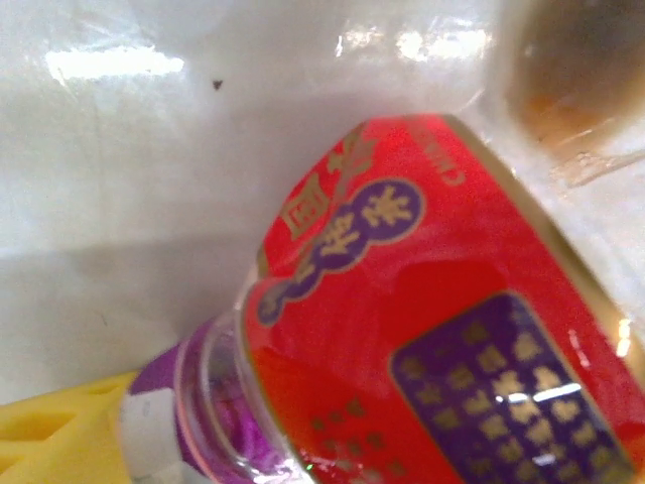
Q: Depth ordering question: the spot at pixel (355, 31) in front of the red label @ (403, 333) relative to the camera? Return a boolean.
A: False
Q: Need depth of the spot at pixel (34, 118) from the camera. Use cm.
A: 6.6 cm
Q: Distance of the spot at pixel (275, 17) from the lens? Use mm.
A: 65 mm
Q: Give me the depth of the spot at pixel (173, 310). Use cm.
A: 8.6 cm
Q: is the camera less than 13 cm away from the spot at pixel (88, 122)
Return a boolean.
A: True
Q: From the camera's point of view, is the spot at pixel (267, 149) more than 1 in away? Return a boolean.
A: True
